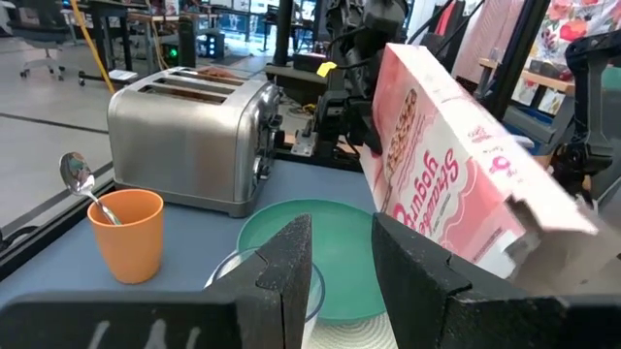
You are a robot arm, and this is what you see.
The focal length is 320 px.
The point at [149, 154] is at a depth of 509 mm.
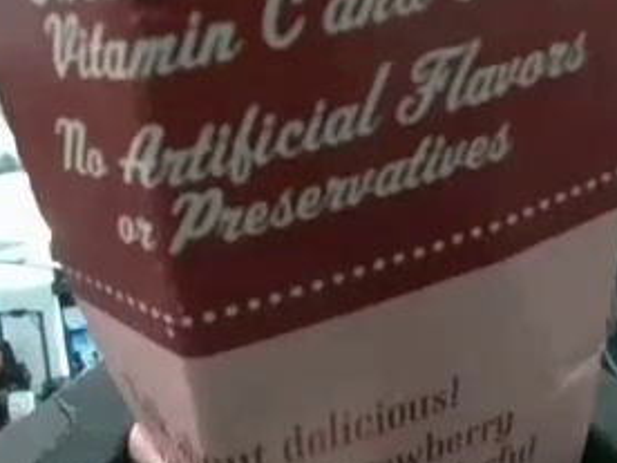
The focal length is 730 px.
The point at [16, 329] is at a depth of 4685 mm.
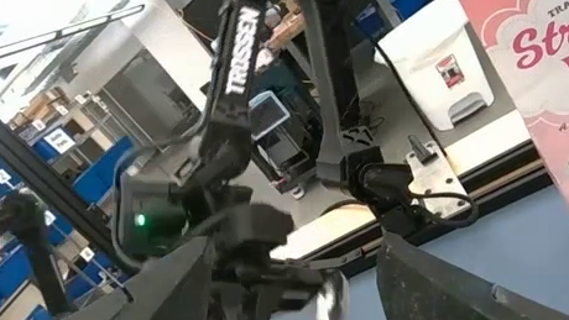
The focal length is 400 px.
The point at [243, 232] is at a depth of 342 mm.
